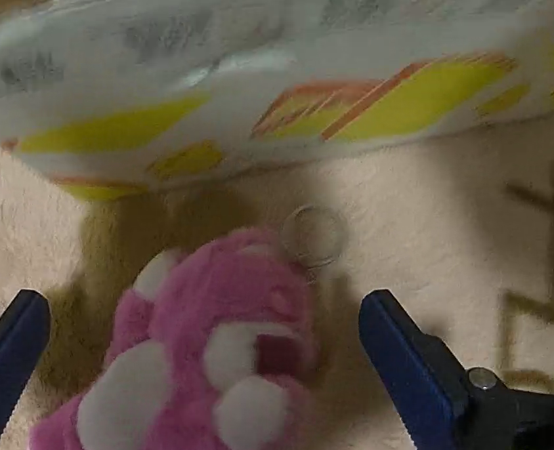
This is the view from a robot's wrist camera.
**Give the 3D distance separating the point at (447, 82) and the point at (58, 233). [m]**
approximately 0.157 m

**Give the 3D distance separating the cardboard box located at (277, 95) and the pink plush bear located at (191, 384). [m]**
approximately 0.077 m

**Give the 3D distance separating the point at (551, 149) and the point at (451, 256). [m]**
approximately 0.085 m

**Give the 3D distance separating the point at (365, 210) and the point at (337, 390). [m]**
approximately 0.069 m

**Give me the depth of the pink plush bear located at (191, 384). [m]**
approximately 0.096 m

